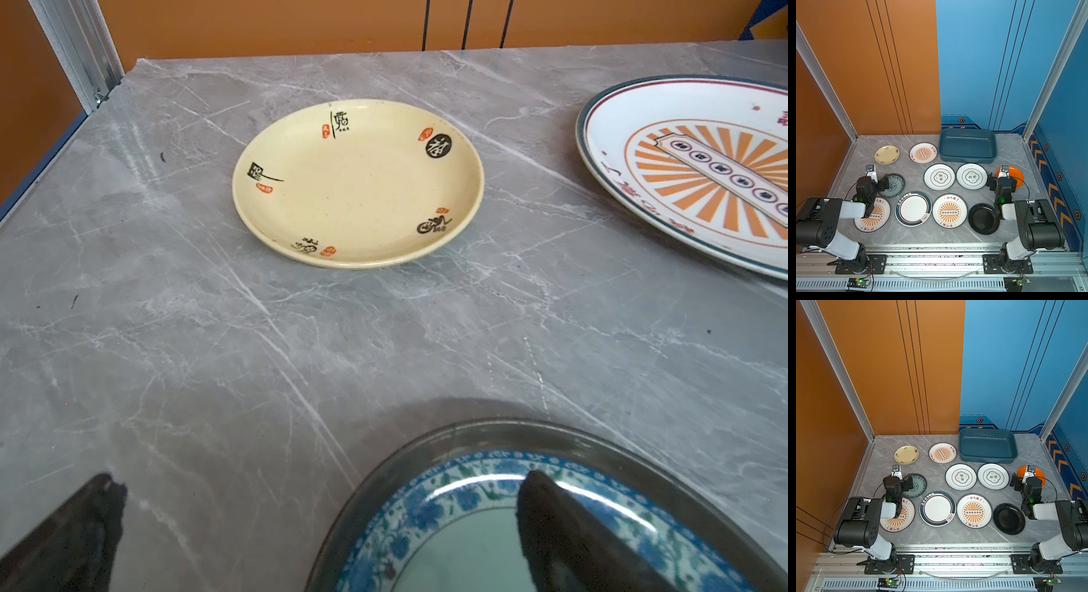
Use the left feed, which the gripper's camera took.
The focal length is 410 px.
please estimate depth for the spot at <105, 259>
21.8 centimetres.
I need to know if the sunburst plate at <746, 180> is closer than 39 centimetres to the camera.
Yes.
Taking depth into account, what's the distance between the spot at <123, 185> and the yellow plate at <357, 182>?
16.5 centimetres.
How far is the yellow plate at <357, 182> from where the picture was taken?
26.9 centimetres.
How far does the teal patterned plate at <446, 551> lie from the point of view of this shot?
15.5 centimetres.
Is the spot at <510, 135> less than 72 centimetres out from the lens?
Yes.
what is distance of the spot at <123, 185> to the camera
25.6 centimetres.
